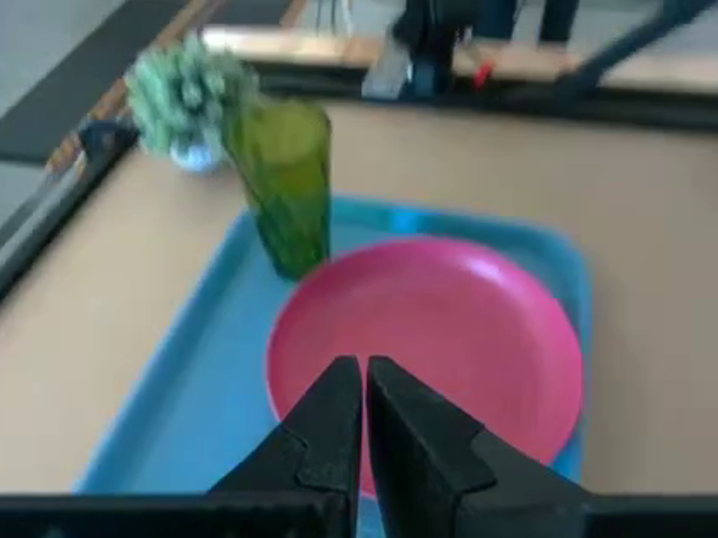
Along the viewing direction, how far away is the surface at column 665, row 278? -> About 53.6cm
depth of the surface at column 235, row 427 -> About 45.4cm
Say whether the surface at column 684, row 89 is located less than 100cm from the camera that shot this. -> Yep
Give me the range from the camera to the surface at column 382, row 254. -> About 53.4cm
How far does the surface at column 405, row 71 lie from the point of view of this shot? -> About 73.1cm
